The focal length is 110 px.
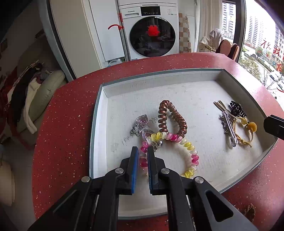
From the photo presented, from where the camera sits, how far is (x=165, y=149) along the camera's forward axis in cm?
13.5

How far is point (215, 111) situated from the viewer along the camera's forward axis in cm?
16.1

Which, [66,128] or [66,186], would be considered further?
[66,128]

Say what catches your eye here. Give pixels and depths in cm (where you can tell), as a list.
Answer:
- grey tray (99, 110): 16.2 cm
- silver star clip (229, 129): 12.9 cm
- brown spiral tie (177, 117)
- yellow cord tie (246, 131)

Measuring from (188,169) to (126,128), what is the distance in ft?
0.341

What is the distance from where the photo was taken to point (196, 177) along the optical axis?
0.067 meters

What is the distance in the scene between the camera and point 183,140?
0.125 m

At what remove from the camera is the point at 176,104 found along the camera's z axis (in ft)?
0.590

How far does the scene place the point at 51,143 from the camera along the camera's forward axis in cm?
16.7

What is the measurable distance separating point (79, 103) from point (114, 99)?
0.098 meters

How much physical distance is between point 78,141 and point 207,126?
0.209 meters

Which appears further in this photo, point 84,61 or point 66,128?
point 84,61

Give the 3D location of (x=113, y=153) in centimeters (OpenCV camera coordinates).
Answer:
(-4.0, 4.4, 14.1)

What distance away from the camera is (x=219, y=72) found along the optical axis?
0.649 ft

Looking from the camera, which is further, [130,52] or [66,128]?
[130,52]

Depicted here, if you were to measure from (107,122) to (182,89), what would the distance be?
0.510 ft

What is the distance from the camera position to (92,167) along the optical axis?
4.00 inches

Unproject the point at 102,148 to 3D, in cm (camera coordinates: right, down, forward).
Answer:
(-5.5, 3.7, 14.0)
